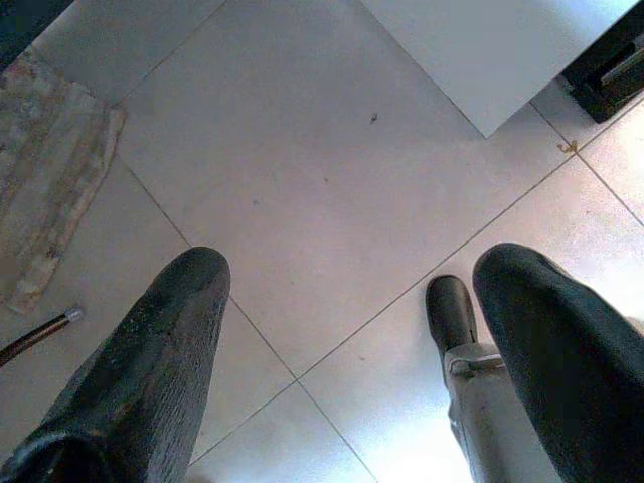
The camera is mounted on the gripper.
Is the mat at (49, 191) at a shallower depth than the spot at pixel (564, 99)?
no
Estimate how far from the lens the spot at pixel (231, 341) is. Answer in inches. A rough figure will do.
Somewhere near 27 in.
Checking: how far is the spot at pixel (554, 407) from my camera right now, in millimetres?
About 71 mm.
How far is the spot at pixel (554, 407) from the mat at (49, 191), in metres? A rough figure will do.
roughly 0.87 m
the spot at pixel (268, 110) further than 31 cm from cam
yes
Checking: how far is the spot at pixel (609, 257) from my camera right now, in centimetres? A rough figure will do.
Roughly 60 cm from the viewpoint.
